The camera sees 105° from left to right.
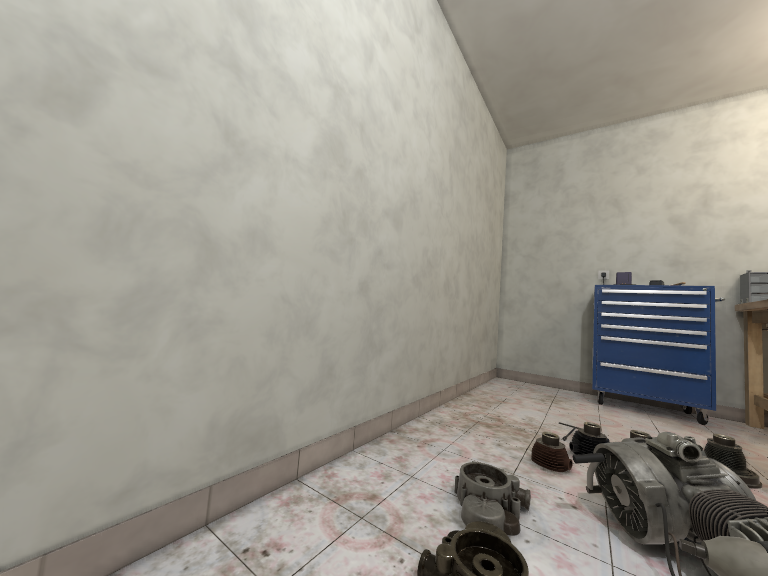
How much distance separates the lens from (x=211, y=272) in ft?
2.623

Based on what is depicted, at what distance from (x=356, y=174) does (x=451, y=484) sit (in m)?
1.275

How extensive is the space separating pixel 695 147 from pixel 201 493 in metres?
4.003

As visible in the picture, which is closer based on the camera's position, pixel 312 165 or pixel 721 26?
pixel 312 165

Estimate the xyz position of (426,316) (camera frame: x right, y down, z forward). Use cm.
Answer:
(26.5, 17.8, 185.0)

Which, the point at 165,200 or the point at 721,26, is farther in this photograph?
the point at 721,26

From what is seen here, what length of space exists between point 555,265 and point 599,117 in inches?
56.35

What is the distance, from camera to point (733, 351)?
2288mm

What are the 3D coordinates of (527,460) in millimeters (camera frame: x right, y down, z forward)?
(639, 768, 1322)

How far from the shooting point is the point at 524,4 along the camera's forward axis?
187.0cm

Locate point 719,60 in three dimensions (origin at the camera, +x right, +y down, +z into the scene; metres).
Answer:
(2.417, -1.639, 2.140)

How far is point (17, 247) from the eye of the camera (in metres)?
0.529

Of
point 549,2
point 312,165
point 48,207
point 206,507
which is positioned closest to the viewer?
point 48,207

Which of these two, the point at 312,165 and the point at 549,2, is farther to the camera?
the point at 549,2

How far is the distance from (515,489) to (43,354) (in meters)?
1.273

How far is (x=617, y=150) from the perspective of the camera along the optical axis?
2851mm

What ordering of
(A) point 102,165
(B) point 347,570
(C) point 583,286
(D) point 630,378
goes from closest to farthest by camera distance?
(A) point 102,165, (B) point 347,570, (D) point 630,378, (C) point 583,286

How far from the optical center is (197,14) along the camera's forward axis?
0.760m

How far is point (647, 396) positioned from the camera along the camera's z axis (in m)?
2.189

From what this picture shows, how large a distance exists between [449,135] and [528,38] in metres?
0.881

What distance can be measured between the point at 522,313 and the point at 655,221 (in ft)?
4.514

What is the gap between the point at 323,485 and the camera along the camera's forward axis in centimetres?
101.5

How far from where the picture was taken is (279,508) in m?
0.883
